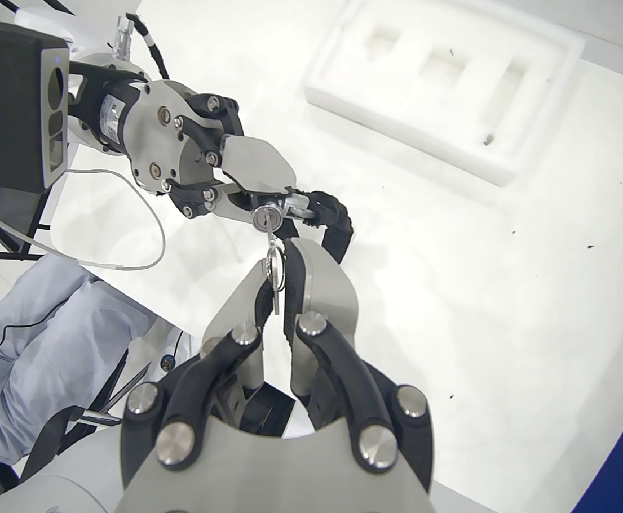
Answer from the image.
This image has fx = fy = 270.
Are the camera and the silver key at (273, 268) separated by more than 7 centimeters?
Yes.

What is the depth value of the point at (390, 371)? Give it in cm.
Around 38.1 centimeters.

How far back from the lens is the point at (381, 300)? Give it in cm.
Around 39.0 centimeters.

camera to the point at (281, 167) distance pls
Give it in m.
Around 0.173 meters.

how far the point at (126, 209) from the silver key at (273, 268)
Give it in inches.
Around 19.3 inches.

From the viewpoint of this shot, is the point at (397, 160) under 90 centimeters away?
Yes.

